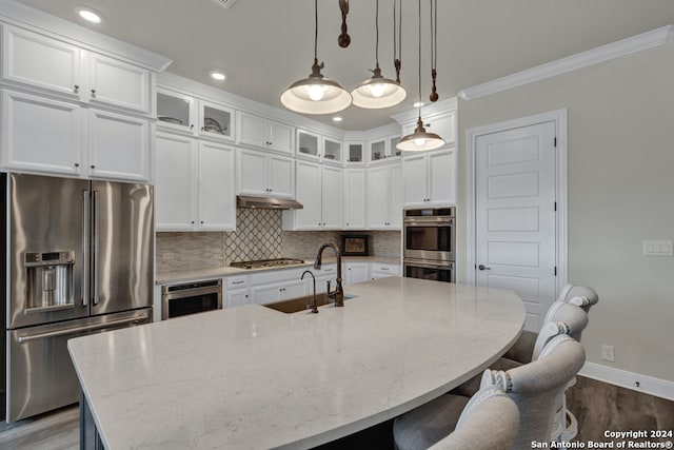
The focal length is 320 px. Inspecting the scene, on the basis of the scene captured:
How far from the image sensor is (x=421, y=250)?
155 inches

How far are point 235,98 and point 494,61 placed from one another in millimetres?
2657

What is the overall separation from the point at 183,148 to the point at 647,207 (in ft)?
13.5

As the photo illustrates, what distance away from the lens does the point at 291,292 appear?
3.86 meters

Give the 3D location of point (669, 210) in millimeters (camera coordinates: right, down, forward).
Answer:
(2573, -114, 2477)

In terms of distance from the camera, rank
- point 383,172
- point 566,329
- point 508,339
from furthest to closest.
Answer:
point 383,172
point 508,339
point 566,329

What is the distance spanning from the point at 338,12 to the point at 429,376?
89.6 inches

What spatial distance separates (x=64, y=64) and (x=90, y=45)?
235mm

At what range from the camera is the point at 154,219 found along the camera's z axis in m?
2.70

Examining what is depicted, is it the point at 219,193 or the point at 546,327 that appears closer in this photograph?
the point at 546,327

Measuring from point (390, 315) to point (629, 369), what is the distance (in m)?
2.44

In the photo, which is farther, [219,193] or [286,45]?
[219,193]

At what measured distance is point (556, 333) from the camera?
1.13 metres

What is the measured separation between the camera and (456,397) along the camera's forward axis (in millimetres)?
1233

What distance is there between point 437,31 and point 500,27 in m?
0.46

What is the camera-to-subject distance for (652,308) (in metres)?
2.54

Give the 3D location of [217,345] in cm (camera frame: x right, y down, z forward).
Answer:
(-48, 48, 127)

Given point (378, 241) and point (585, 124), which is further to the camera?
point (378, 241)

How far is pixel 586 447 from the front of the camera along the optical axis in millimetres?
1894

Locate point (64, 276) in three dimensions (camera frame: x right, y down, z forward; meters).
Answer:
(-1.93, 0.37, 2.27)

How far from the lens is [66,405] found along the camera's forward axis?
230 centimetres

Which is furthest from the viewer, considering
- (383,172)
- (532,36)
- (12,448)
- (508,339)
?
(383,172)

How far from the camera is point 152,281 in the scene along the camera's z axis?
2.67m
